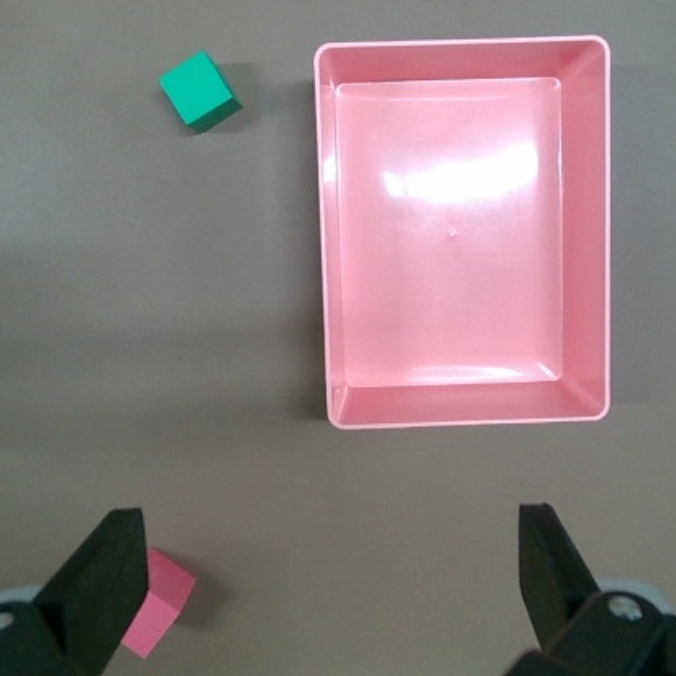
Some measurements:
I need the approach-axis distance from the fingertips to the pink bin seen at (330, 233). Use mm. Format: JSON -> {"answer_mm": 426}
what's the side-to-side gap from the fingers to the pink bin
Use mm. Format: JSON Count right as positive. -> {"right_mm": -26}
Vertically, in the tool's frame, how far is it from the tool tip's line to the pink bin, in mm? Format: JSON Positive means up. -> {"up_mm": 57}
